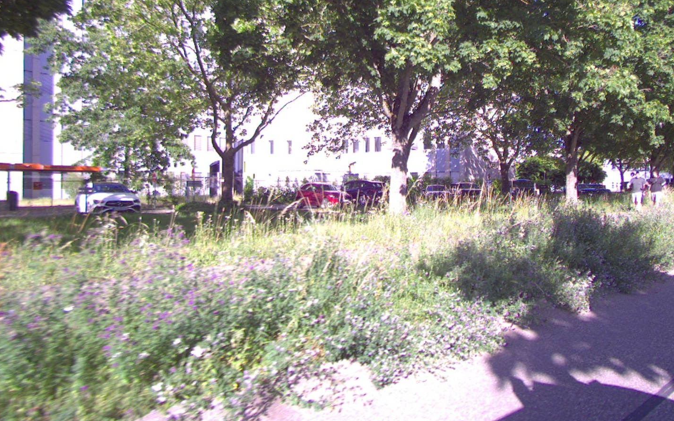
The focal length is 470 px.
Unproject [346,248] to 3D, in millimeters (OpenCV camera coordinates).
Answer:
(191, 702, 9274)

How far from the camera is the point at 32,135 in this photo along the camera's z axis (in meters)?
45.5

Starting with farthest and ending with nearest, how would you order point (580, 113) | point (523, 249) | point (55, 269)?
point (580, 113) → point (55, 269) → point (523, 249)

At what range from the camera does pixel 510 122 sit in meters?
16.8

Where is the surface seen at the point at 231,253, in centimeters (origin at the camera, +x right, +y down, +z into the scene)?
(-176, 69, 809)

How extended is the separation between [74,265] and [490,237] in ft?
17.9

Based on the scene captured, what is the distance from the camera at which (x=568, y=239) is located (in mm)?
6659

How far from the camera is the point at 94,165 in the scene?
2887 centimetres

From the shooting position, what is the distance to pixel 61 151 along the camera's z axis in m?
47.4

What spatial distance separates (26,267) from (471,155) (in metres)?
49.5

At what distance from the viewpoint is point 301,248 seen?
894 cm

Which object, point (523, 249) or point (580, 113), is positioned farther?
point (580, 113)

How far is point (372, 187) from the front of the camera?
88.4 feet

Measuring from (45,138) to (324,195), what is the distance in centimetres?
3424

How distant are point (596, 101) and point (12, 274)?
18.7m

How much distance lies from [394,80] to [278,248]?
8.49 meters

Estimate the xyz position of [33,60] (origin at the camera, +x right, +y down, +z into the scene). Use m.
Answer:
(-28.37, -13.63, 45.12)

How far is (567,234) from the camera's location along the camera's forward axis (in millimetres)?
7166

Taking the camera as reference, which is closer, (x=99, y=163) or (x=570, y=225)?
(x=570, y=225)

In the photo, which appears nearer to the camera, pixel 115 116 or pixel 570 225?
pixel 570 225

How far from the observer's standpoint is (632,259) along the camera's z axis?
265 inches

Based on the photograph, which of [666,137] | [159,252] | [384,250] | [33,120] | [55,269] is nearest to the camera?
[55,269]

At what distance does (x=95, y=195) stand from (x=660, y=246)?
18501mm
